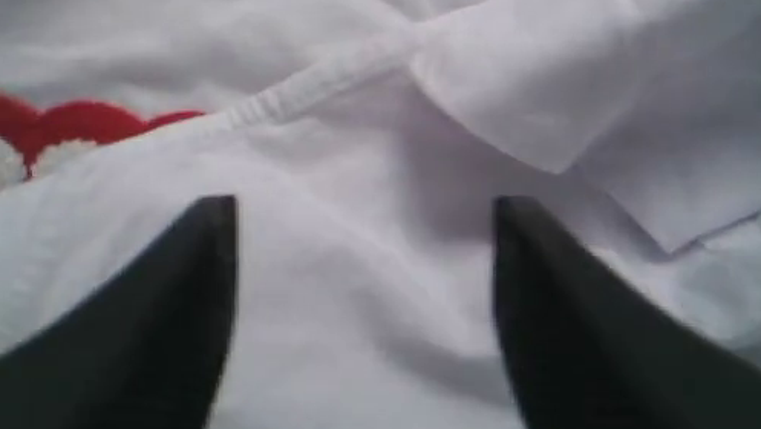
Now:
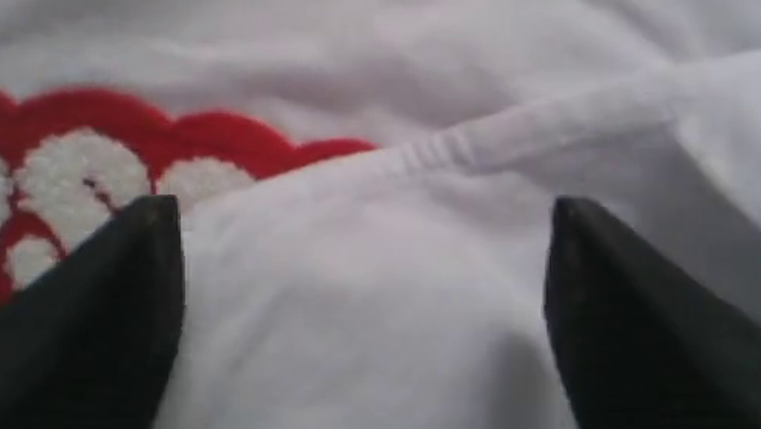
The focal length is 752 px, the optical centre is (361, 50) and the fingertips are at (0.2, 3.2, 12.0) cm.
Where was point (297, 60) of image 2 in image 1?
[140, 51]
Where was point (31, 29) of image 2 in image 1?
out of view
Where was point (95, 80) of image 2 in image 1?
out of view
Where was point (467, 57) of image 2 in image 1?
[271, 34]
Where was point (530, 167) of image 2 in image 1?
[320, 112]
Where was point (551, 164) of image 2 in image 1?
[334, 107]
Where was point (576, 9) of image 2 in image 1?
out of view
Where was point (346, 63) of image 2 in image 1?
[179, 49]
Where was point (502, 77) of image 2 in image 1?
[297, 46]
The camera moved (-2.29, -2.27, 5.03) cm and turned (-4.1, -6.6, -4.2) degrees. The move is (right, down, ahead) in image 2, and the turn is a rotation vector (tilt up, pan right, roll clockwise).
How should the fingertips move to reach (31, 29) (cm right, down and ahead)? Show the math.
In image 1: out of view, so can't triangulate
Estimated depth ~ 18.5 cm
Right of the camera = (x - centre x) * depth / focal length = (31 - 361) * 18.5 / 752 = -8.1 cm
Down from the camera = (y - centre y) * depth / focal length = (29 - 50) * 18.5 / 752 = -0.5 cm
From the fingertips = (right, down, depth) - fingertips = (-8.1, -0.5, 18.5) - (0.2, 3.2, 12.0) = (-8.3, -3.7, 6.5) cm
Between the fingers? no
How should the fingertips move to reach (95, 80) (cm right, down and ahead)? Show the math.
In image 1: out of view, so can't triangulate
Estimated depth ~ 18.2 cm
Right of the camera = (x - centre x) * depth / focal length = (95 - 361) * 18.2 / 752 = -6.4 cm
Down from the camera = (y - centre y) * depth / focal length = (80 - 50) * 18.2 / 752 = 0.7 cm
From the fingertips = (right, down, depth) - fingertips = (-6.4, 0.7, 18.2) - (0.2, 3.2, 12.0) = (-6.6, -2.5, 6.2) cm
Between the fingers? no
